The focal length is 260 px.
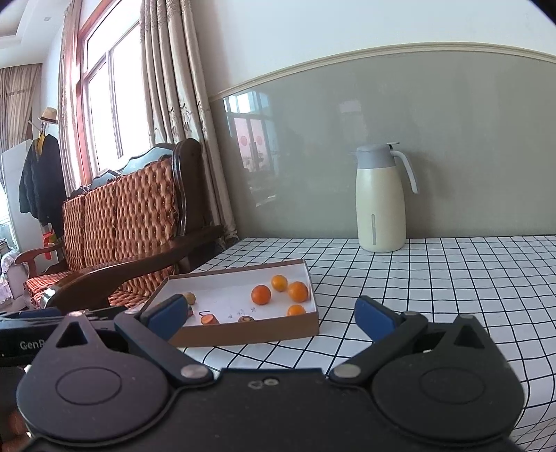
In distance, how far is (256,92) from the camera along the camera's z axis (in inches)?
30.90

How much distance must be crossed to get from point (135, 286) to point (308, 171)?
33.47 inches

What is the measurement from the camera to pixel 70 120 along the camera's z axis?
143.5 cm

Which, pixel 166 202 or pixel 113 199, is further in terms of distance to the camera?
pixel 113 199

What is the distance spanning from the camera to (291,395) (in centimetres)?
4.9

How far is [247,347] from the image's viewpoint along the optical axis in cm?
38.1

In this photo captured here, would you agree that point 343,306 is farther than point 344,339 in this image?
Yes

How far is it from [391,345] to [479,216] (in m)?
0.751

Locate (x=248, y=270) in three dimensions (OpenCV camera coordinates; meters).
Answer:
(-0.054, 0.074, 0.572)

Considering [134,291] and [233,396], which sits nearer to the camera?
[233,396]

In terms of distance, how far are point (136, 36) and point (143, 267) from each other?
4.721ft

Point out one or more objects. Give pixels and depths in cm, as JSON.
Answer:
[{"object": "shallow cardboard box", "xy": [250, 335], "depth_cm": 38.1}, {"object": "cream thermos jug", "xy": [380, 198], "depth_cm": 58.1}]

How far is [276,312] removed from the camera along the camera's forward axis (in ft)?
1.510

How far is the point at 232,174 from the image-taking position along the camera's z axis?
3.060ft

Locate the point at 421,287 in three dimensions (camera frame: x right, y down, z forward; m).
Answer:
(0.288, 0.098, 0.437)

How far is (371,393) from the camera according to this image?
0.048 m

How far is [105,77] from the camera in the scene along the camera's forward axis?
1.317 metres

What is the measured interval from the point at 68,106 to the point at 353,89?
2.109m
